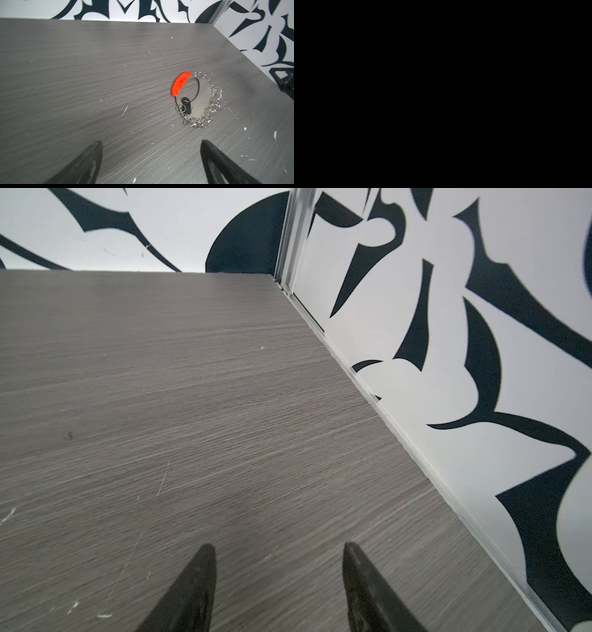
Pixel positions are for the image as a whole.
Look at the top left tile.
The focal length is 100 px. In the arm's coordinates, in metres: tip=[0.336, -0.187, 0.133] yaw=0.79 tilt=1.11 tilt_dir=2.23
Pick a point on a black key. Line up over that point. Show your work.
Black key: at (186, 105)
Spot straight below the gripper: (133, 158)
Error right in the image ~ 0.133 m
Error up in the image ~ 0.115 m
Image right, in the arm's axes = (cos(yaw), sin(yaw)) = (cos(0.79), sin(0.79)) = (0.704, 0.710)
Image up, in the arm's axes = (-sin(yaw), cos(yaw)) = (-0.710, 0.704)
Move = error right * image right + error up * image up = 0.133 * (0.704, 0.710) + 0.115 * (-0.710, 0.704) = (0.012, 0.175) m
Target = tip + move = (0.336, -0.187) + (0.012, 0.175) = (0.348, -0.012) m
Length of the move = sqrt(0.012**2 + 0.175**2) = 0.175 m
Lined up before the move (within 0.02 m)? 0.175 >= 0.02, so no
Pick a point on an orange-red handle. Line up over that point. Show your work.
Orange-red handle: at (180, 83)
Spot straight below the gripper: (133, 158)
Error right in the image ~ 0.125 m
Error up in the image ~ 0.178 m
Image right, in the arm's axes = (cos(yaw), sin(yaw)) = (cos(0.79), sin(0.79)) = (0.704, 0.710)
Image up, in the arm's axes = (-sin(yaw), cos(yaw)) = (-0.710, 0.704)
Move = error right * image right + error up * image up = 0.125 * (0.704, 0.710) + 0.178 * (-0.710, 0.704) = (-0.038, 0.214) m
Target = tip + move = (0.336, -0.187) + (-0.038, 0.214) = (0.298, 0.027) m
Length of the move = sqrt((-0.038)**2 + 0.214**2) = 0.217 m
Lined up before the move (within 0.02 m)? 0.217 >= 0.02, so no
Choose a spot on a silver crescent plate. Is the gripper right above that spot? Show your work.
Silver crescent plate: at (202, 95)
Spot straight below the gripper: (133, 158)
Error right in the image ~ 0.196 m
Error up in the image ~ 0.153 m
Image right, in the arm's axes = (cos(yaw), sin(yaw)) = (cos(0.79), sin(0.79)) = (0.704, 0.710)
Image up, in the arm's axes = (-sin(yaw), cos(yaw)) = (-0.710, 0.704)
Move = error right * image right + error up * image up = 0.196 * (0.704, 0.710) + 0.153 * (-0.710, 0.704) = (0.029, 0.247) m
Target = tip + move = (0.336, -0.187) + (0.029, 0.247) = (0.365, 0.060) m
Length of the move = sqrt(0.029**2 + 0.247**2) = 0.249 m
Lined up (within 0.02 m)? 0.249 >= 0.02, so no
